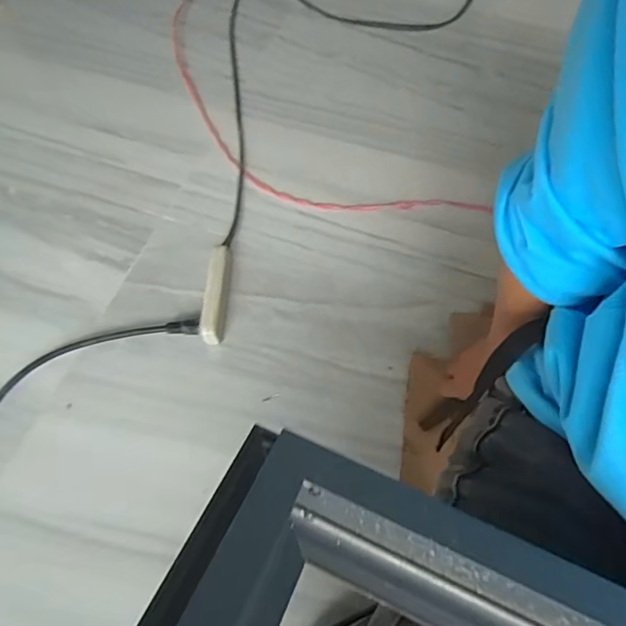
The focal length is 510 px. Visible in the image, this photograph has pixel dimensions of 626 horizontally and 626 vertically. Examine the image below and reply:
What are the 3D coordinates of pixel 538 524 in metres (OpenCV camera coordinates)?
(0.118, 0.111, 0.270)

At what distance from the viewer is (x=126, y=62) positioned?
100.5 centimetres

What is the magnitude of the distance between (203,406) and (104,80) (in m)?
0.699

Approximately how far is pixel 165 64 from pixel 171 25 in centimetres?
9.6

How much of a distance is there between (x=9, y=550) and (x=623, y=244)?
685mm

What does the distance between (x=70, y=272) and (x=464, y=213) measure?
623 millimetres

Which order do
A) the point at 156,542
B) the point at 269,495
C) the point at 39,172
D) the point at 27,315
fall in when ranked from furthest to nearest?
the point at 39,172
the point at 27,315
the point at 156,542
the point at 269,495

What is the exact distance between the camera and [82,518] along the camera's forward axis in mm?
619

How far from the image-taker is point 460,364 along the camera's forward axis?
2.062 ft

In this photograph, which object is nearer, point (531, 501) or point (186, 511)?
point (531, 501)

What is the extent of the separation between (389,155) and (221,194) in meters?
0.296

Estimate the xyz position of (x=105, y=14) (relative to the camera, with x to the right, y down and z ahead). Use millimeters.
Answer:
(-437, -630, 1080)

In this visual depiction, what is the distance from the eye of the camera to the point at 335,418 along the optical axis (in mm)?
672

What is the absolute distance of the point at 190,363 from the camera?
2.312 ft

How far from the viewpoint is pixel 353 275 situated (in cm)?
77.6

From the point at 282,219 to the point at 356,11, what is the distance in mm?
544

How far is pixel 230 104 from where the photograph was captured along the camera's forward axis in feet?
3.103

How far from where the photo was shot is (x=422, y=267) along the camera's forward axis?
2.560 feet

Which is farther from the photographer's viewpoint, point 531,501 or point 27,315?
point 27,315

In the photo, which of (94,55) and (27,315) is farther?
(94,55)

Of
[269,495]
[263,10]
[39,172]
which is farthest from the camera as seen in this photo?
[263,10]

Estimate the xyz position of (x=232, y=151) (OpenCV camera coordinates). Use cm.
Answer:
(-13.9, -28.0, 89.1)

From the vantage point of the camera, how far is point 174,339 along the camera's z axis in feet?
2.357
